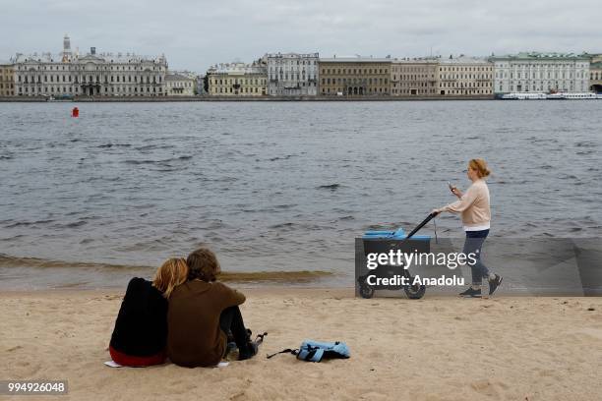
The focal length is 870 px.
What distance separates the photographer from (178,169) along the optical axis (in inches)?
1112

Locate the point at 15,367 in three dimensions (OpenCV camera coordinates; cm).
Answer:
(-179, 105, 543)

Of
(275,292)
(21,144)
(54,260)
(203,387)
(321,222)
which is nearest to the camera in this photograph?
(203,387)

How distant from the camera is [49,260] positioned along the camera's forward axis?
1148 cm

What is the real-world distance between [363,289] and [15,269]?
5156 millimetres

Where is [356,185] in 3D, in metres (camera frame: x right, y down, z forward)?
(1.45, -0.40, 22.58)

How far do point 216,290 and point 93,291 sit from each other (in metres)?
4.59

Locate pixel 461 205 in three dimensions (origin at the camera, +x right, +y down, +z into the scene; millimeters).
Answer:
(1345, 45, 7246)

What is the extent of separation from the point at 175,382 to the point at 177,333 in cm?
31

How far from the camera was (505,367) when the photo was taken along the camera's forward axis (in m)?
5.43

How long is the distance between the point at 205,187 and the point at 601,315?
1635cm

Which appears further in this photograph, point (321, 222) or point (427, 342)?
point (321, 222)

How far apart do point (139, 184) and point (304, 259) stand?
12393mm

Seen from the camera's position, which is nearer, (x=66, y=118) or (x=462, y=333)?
(x=462, y=333)

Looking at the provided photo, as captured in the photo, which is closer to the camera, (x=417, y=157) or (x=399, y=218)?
(x=399, y=218)

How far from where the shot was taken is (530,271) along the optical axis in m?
8.12

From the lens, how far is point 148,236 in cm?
1370

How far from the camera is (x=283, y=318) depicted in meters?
7.02

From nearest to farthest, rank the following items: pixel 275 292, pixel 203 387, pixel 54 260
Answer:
pixel 203 387
pixel 275 292
pixel 54 260

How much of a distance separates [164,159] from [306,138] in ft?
47.9

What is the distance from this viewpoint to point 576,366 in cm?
541

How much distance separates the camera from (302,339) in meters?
6.21

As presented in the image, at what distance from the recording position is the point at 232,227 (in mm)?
14922
